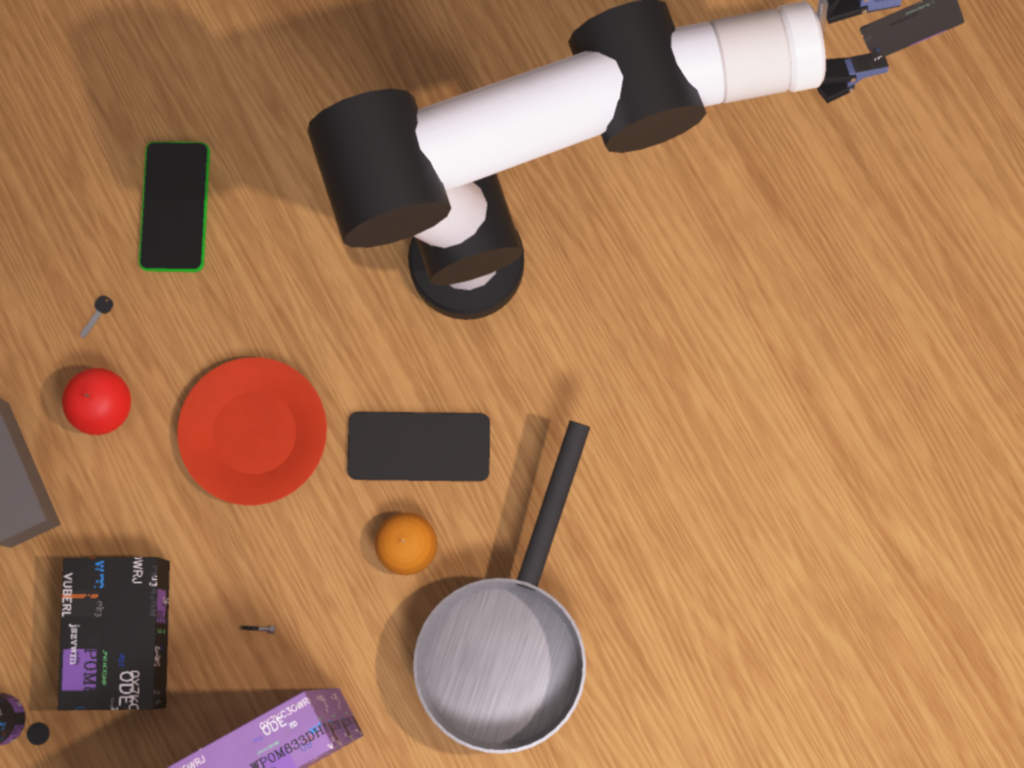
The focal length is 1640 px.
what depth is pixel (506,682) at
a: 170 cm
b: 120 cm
a
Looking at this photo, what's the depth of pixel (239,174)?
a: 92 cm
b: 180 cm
b
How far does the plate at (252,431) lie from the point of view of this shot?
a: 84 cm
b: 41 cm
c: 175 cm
c
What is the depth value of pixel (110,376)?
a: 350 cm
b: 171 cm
b
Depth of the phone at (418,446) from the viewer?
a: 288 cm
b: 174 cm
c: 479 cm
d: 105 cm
b
